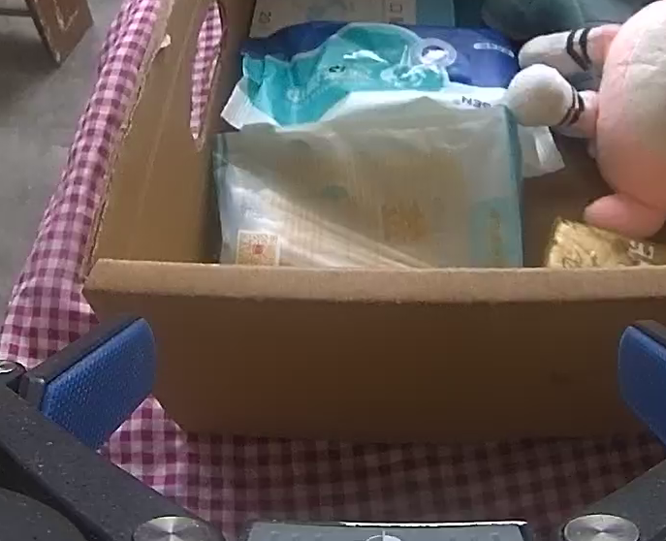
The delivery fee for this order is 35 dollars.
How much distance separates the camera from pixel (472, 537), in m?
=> roughly 0.064 m
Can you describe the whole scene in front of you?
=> An open cardboard box sits on a checkered cloth, with my gripper's two blue-padded fingers in front of it. Inside are plastic-wrapped packs, a plush toy and a shiny gold wrapper.
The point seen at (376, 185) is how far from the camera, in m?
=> roughly 0.294 m
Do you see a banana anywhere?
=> No, there isn't one.
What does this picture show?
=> It shows a gripper facing an open cardboard box that holds several packaged items and a soft toy.
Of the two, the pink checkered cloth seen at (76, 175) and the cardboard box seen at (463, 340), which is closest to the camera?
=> the cardboard box
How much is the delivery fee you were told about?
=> The delivery fee is 35 dollars.
